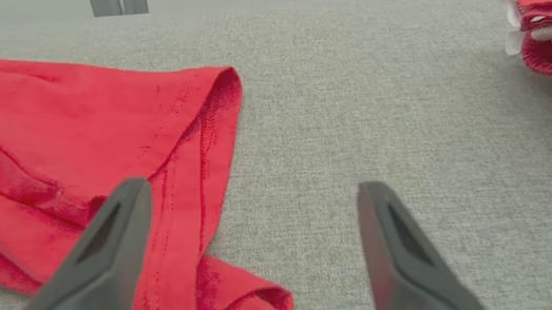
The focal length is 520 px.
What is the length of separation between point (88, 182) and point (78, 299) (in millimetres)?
138

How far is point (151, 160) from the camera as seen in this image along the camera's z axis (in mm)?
230

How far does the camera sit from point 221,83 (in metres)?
0.270

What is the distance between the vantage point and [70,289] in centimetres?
7.6

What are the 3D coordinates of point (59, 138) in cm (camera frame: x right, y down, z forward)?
(-10.1, -0.7, 23.4)

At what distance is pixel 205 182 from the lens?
0.742ft

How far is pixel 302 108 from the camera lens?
0.896 ft

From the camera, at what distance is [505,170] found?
0.235 m

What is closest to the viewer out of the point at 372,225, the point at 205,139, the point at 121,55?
the point at 372,225

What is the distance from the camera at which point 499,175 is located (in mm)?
232

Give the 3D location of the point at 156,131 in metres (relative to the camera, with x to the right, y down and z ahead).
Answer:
(-0.059, -0.011, 0.251)

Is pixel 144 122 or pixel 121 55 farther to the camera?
pixel 121 55

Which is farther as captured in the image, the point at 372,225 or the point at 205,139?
the point at 205,139

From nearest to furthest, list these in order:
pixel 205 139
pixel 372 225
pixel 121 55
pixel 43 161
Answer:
pixel 372 225, pixel 43 161, pixel 205 139, pixel 121 55

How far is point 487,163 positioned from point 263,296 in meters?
0.125

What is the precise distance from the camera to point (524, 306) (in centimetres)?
18.4

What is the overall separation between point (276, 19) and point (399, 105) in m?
0.133

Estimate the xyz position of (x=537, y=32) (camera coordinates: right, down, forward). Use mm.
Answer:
(129, -61, 268)

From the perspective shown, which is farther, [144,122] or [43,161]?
[144,122]

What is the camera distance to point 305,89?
288 millimetres

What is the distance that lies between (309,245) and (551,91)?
0.167 metres

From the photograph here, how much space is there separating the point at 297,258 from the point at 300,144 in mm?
68

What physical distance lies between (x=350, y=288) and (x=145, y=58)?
206mm
